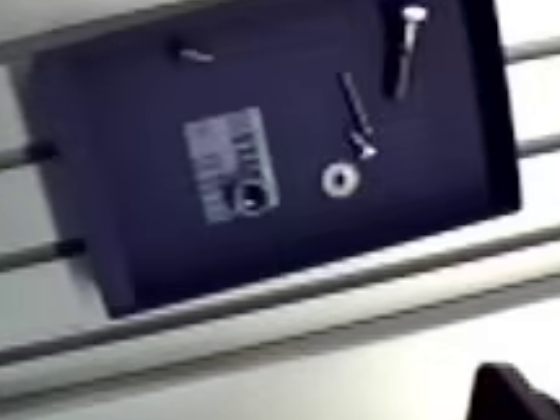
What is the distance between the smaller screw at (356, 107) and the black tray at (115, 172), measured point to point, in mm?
117
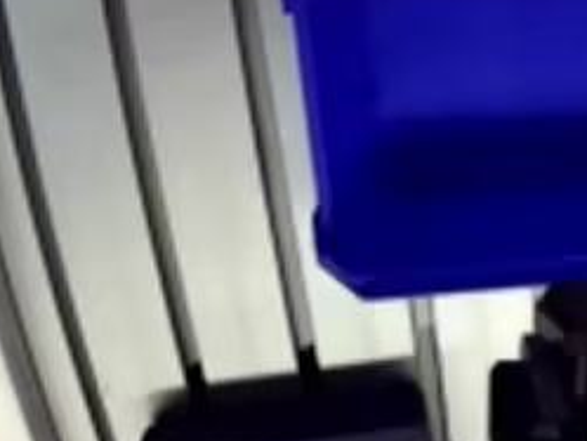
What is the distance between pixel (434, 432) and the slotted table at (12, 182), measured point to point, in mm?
208
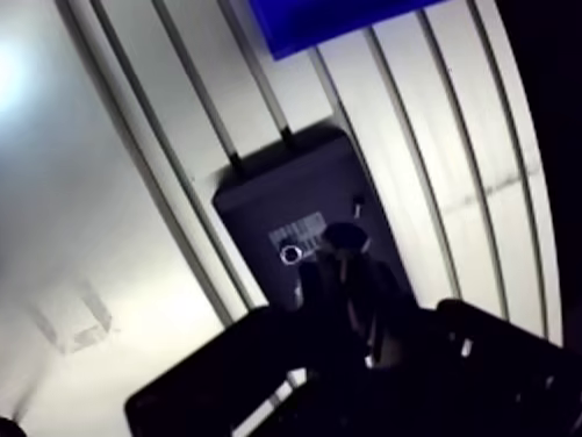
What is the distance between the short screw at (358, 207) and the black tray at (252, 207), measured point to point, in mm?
93
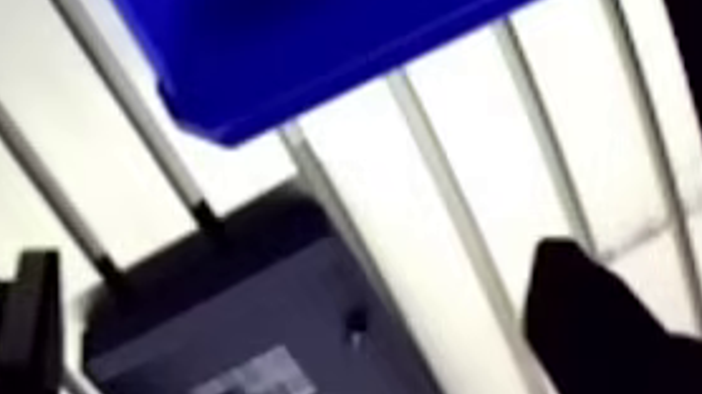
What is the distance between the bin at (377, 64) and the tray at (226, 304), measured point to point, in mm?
134
